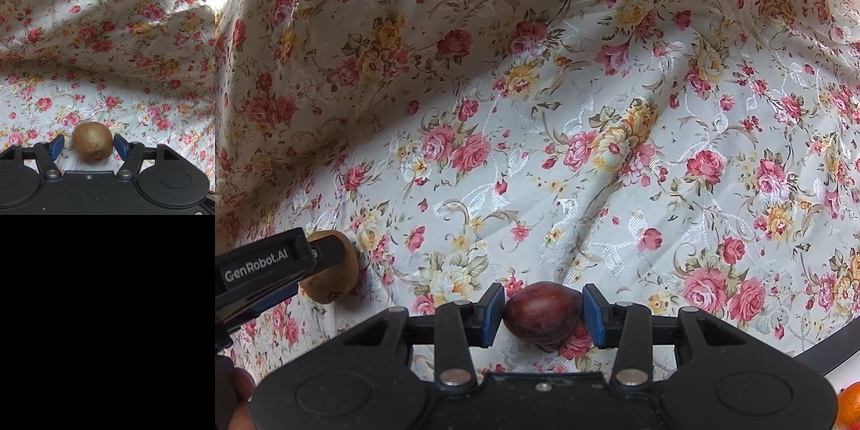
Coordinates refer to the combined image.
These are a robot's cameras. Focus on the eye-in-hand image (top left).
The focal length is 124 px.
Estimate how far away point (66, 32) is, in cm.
14.4
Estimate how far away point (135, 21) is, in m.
0.12
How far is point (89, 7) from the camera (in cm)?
11.6
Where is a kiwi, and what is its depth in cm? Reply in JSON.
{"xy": [93, 141], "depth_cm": 14.2}
